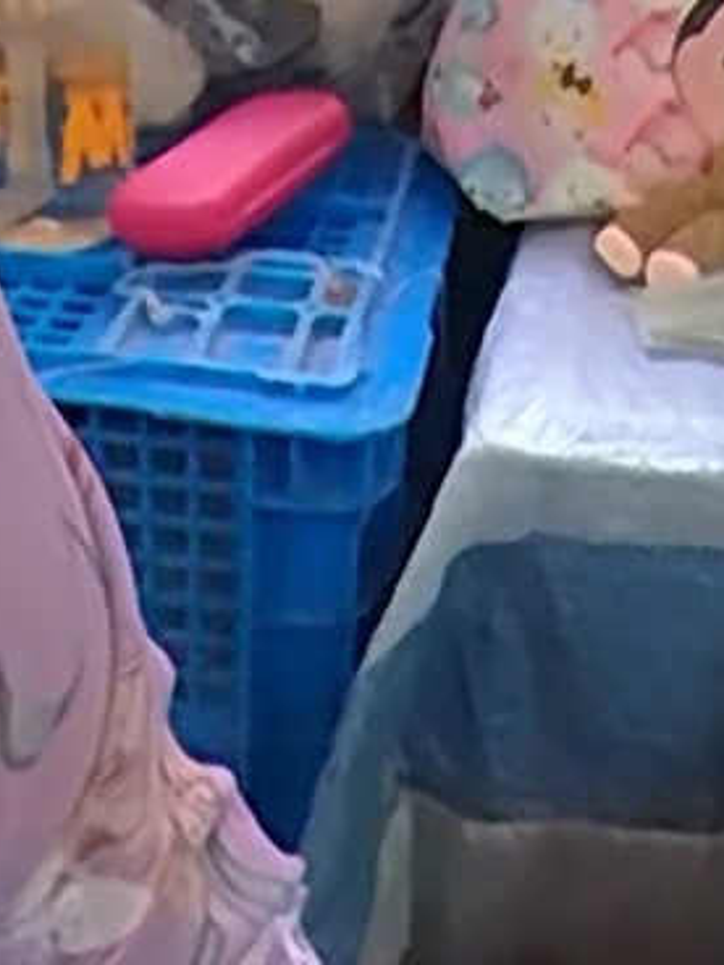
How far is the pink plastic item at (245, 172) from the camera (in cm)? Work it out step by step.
Opposite edges: (127, 247), (344, 101)
True size: about 10.8 cm
Size in the image = sqrt((344 - 127)^2 + (247 - 101)^2) = 262 px
Focal length: about 1830 px
Distance = focal length * true size / size in the image = 1830 * 10.8 / 262 = 75.4 cm
